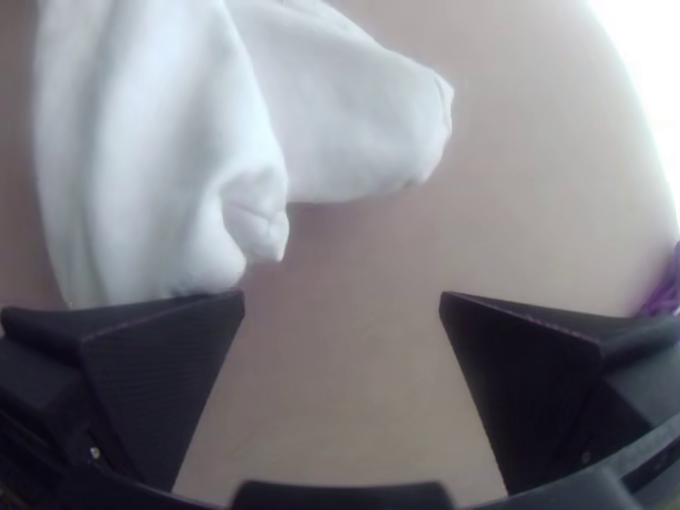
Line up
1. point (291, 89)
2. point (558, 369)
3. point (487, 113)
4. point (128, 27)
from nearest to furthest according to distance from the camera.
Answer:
point (558, 369), point (128, 27), point (291, 89), point (487, 113)

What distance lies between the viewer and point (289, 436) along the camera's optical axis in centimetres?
19.5

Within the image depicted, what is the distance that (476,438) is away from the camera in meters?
0.221

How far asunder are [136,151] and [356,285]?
0.451 ft

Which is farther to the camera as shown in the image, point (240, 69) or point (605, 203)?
point (605, 203)

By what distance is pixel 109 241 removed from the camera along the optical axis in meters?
0.084

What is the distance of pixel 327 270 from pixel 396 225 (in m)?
0.048

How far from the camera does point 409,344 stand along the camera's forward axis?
0.654 ft

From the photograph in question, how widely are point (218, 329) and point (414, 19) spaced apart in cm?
22.2

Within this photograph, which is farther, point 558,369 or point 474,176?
point 474,176

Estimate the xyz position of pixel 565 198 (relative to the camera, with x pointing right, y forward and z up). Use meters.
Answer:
(0.179, 0.210, 0.039)

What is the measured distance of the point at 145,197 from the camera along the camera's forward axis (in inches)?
3.44

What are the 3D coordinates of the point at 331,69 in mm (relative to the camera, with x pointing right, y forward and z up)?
(-4, 127, 82)

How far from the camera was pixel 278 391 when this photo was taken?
0.622 ft

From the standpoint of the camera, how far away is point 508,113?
195 mm

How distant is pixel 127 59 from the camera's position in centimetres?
8.1

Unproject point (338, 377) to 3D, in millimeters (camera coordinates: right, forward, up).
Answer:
(-1, 195, -77)

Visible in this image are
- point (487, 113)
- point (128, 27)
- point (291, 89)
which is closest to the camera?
point (128, 27)

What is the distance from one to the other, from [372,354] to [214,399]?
0.346 ft

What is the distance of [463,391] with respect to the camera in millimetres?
211

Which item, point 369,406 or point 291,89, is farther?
point 369,406

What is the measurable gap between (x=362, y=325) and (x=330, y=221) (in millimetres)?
65
